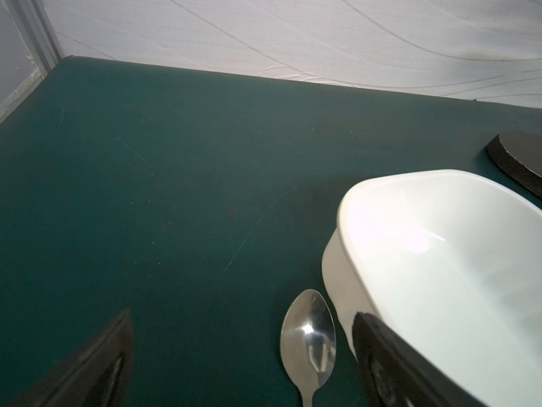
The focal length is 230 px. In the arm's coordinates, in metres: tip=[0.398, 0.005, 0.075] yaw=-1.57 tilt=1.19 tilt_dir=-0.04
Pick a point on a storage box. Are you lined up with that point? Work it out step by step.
Storage box: at (452, 267)
Going straight down, the gripper lands at: (235, 355)
Offset right in the image ≈ 0.191 m
Offset up in the image ≈ 0.066 m
Image right, in the arm's axes = (cos(yaw), sin(yaw)) = (cos(-1.57), sin(-1.57)) = (0.001, -1.000)
Image up, in the arm's axes = (-sin(yaw), cos(yaw)) = (1.000, 0.001)
Move = offset right × image right + offset up × image up = 0.191 × (0.001, -1.000) + 0.066 × (1.000, 0.001) = (0.066, -0.191) m
Goal = tip + move = (0.398, 0.005) + (0.066, -0.191) = (0.464, -0.186) m
Length of the move = √(0.066² + (-0.191)²) = 0.202 m
Lined up (within 0.02 m)? 0.202 ≥ 0.02, so no
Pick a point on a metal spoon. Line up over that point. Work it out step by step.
Metal spoon: at (308, 335)
Going straight down, the gripper lands at: (235, 355)
Offset right in the image ≈ 0.044 m
Offset up in the image ≈ 0.009 m
Image right, in the arm's axes = (cos(yaw), sin(yaw)) = (cos(-1.57), sin(-1.57)) = (0.001, -1.000)
Image up, in the arm's axes = (-sin(yaw), cos(yaw)) = (1.000, 0.001)
Move = offset right × image right + offset up × image up = 0.044 × (0.001, -1.000) + 0.009 × (1.000, 0.001) = (0.009, -0.044) m
Goal = tip + move = (0.398, 0.005) + (0.009, -0.044) = (0.407, -0.039) m
Length of the move = √(0.009² + (-0.044)²) = 0.045 m
Lined up before moving (within 0.02 m)? 0.045 ≥ 0.02, so no
